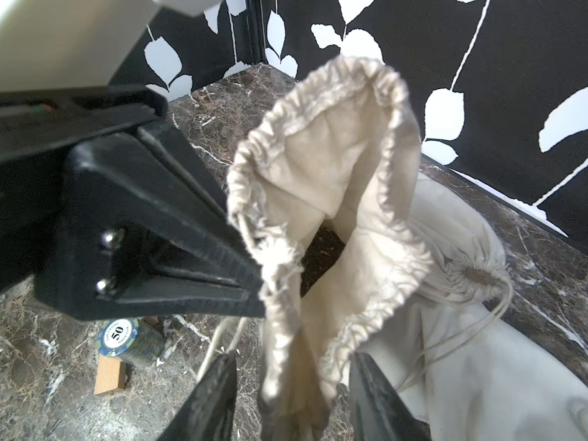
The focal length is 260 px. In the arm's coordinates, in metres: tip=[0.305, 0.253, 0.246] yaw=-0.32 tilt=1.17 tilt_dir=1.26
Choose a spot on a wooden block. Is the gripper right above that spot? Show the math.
Wooden block: at (112, 368)
Spot straight below the gripper: (294, 420)
Gap right in the image ≈ -0.204 m
Gap up in the image ≈ 0.041 m
Image right, in the arm's axes = (cos(yaw), sin(yaw)) = (cos(-0.32), sin(-0.32)) = (0.949, -0.315)
Image up, in the arm's axes = (-sin(yaw), cos(yaw)) = (0.315, 0.949)
Move = gap right * image right + gap up * image up = -0.204 * (0.949, -0.315) + 0.041 * (0.315, 0.949) = (-0.181, 0.103) m
New position = tip + move = (0.305, 0.253) + (-0.181, 0.103) = (0.124, 0.356) m
Distance to move = sqrt((-0.181)^2 + 0.103^2) = 0.208 m
Lined up (within 0.02 m)? 0.208 >= 0.02, so no
